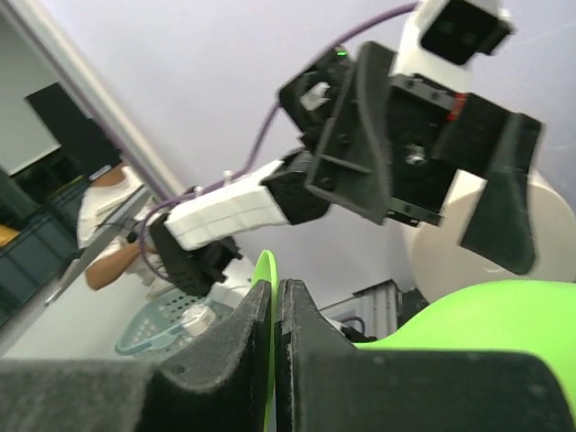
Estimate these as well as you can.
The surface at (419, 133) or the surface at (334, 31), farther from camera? the surface at (334, 31)
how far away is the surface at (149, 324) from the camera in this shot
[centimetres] roughly 114.3 centimetres
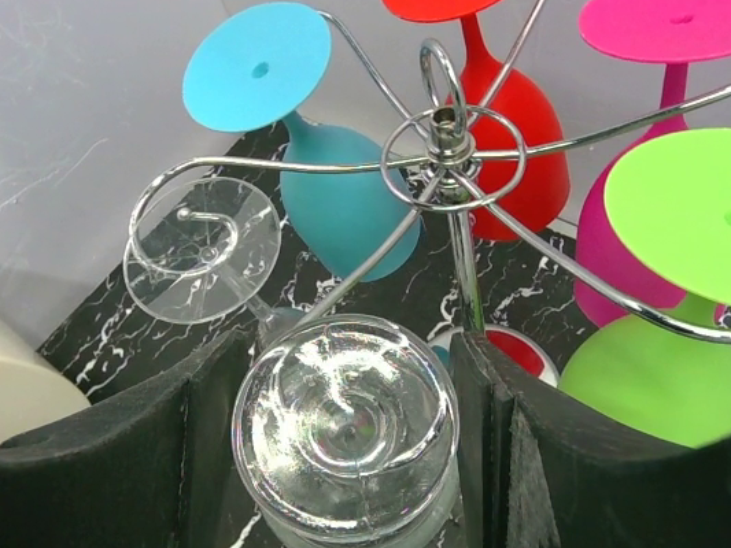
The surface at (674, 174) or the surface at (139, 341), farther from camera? the surface at (139, 341)
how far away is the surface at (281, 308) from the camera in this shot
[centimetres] roughly 57.2 centimetres
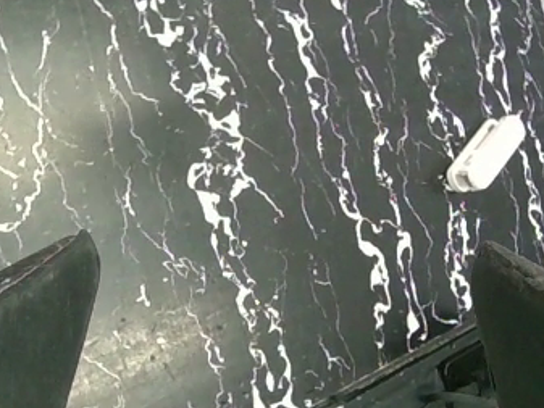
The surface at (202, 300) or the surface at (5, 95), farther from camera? the surface at (202, 300)
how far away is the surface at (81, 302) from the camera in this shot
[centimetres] roughly 14.3 centimetres
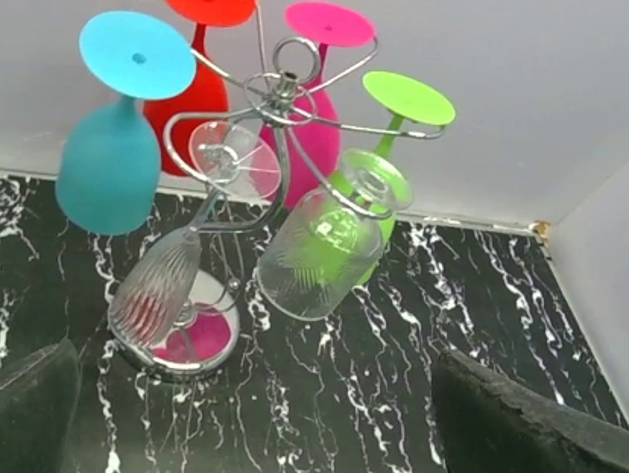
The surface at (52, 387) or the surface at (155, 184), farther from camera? the surface at (155, 184)
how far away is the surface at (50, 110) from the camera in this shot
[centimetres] roughly 67.4 centimetres
